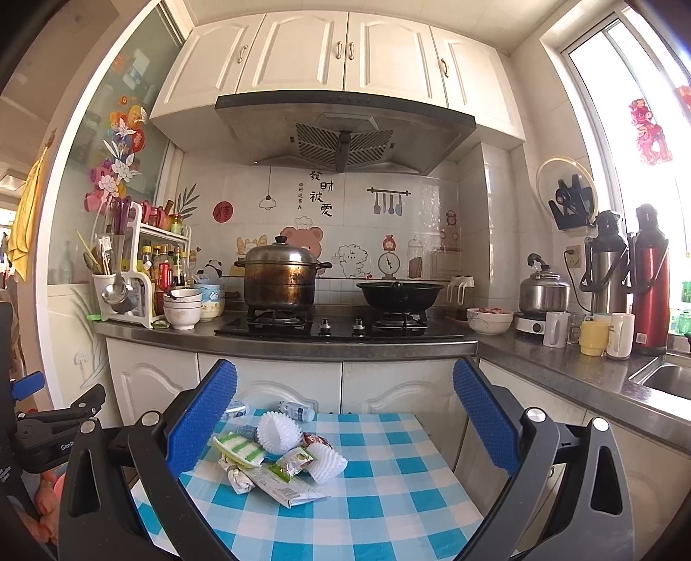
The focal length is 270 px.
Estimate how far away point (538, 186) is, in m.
0.878
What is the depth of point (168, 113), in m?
0.724
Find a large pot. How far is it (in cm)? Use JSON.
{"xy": [279, 271], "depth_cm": 81.6}
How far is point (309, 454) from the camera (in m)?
0.414
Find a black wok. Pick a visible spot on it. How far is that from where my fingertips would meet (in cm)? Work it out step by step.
Where the fingertips would meet: pixel (349, 358), depth ≈ 12.9 cm
Black wok: pixel (397, 297), depth ≈ 85.1 cm
Forward = object depth - fingertip depth = 85.1 - 12.9 = 72.2 cm
Right of the fingertips ≈ 15.9 cm
Down from the fingertips ≈ 0.1 cm
Total distance = sqrt(forward^2 + right^2 + down^2) = sqrt(72.2^2 + 15.9^2 + 0.1^2) = 73.9 cm
